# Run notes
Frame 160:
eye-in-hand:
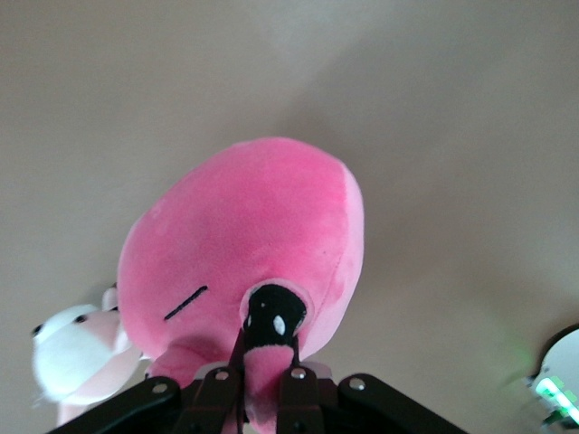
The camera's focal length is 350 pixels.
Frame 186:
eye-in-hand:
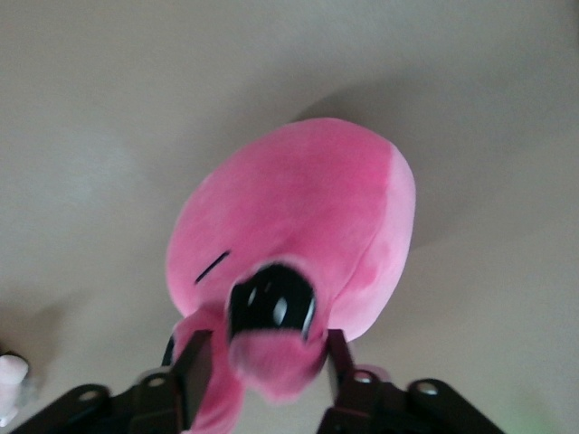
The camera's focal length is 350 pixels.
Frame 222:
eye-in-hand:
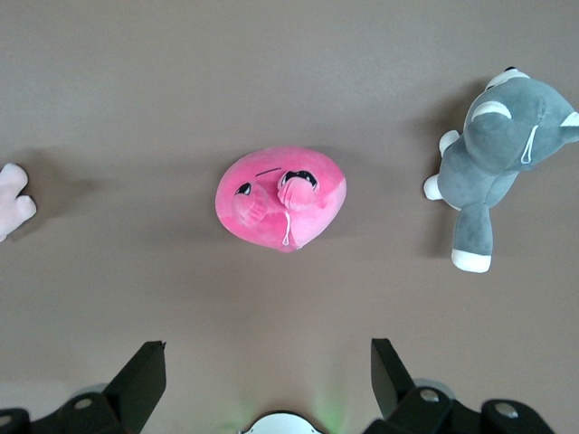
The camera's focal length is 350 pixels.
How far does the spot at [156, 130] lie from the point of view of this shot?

0.561 m

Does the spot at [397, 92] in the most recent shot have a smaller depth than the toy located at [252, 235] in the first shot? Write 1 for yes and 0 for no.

0

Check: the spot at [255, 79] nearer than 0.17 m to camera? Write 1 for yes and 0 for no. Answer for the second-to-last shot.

0

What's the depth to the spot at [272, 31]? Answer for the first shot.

0.386 m

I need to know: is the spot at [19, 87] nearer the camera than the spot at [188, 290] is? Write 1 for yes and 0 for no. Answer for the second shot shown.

0

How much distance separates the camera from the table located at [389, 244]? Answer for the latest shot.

0.604 m

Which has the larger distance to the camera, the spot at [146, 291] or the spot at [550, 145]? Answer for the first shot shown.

The spot at [550, 145]

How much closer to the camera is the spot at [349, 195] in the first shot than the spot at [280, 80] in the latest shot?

0.334 m

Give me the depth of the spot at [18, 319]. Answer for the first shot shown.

0.533 m

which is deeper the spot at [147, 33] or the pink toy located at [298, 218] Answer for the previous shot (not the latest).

The spot at [147, 33]

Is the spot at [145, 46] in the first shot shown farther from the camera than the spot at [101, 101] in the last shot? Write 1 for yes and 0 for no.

0

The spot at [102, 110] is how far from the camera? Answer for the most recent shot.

0.555 m

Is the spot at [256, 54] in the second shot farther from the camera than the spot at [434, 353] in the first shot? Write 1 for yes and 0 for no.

0

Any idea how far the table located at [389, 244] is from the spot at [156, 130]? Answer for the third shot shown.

0.432 m

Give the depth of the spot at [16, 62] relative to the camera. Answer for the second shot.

0.283 m

